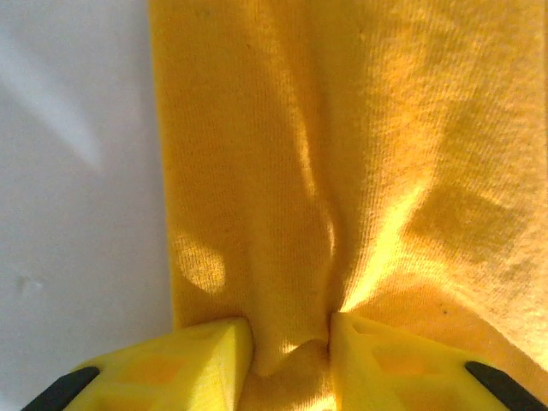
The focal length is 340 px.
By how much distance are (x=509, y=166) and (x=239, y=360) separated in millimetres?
82

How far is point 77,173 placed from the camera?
0.069 metres

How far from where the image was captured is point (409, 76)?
0.234 feet

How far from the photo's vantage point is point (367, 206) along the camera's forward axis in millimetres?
79

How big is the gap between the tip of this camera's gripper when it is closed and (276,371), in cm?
1.2

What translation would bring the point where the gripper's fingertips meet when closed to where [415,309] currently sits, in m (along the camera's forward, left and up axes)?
(0.000, -0.038, 0.006)

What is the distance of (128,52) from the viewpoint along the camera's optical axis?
6.4 cm

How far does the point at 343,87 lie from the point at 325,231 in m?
0.034

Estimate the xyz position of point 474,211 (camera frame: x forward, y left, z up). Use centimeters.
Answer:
(8.4, -5.0, -0.2)

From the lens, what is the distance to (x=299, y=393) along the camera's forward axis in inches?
3.67

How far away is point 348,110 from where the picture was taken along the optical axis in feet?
0.240

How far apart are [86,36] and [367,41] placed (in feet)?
0.176

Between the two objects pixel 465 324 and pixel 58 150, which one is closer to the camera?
pixel 58 150

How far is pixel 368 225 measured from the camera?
0.265 feet

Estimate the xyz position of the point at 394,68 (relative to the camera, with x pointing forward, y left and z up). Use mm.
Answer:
(70, -25, 28)

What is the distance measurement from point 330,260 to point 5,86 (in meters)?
0.078

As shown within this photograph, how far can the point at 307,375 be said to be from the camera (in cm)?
9.3

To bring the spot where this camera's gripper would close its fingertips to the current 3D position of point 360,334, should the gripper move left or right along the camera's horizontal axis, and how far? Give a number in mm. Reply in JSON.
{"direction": "right", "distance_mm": 18}

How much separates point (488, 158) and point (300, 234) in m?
0.048

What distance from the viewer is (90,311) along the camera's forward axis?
8.1 centimetres

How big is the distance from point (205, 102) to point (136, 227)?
3.2 centimetres

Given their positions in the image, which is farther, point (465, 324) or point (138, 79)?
point (465, 324)

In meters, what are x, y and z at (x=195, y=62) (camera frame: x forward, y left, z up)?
(0.071, 0.017, 0.030)

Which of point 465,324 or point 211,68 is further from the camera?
point 465,324
